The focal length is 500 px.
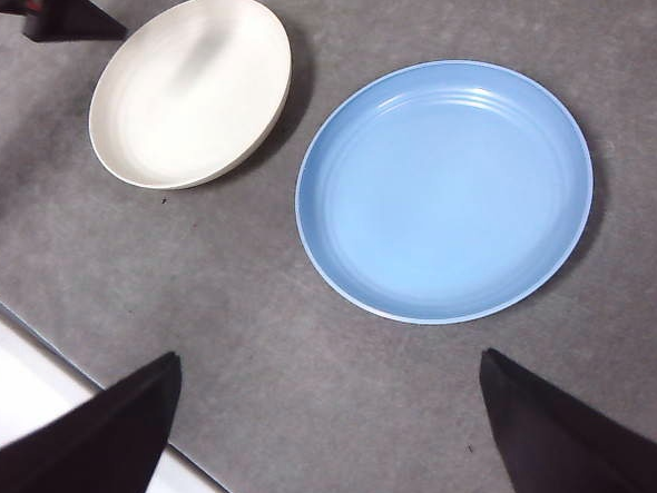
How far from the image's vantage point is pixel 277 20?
0.434 m

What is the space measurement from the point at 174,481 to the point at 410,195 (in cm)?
26.1

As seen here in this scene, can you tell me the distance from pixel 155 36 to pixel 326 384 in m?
0.372

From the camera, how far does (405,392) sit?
1.075 ft

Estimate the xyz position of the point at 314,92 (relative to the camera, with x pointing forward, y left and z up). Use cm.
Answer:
(43.2, 1.2, 13.2)

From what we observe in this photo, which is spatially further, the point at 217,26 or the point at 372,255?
the point at 217,26

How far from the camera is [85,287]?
0.429 metres

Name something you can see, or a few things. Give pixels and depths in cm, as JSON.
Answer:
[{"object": "blue plate", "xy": [445, 193], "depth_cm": 36.2}]

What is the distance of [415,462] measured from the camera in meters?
0.311

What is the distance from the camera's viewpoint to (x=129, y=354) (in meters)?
0.395

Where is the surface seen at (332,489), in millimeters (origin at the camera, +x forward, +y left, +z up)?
(319, -2, -154)

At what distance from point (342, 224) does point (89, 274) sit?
0.743 feet

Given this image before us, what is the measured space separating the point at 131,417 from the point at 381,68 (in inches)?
15.01

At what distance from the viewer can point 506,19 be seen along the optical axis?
15.90 inches

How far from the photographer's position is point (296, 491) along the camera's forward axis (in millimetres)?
325

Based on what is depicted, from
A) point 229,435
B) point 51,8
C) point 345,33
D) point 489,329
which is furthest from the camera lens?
point 345,33

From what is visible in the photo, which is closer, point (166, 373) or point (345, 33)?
point (166, 373)

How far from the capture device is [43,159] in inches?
19.59
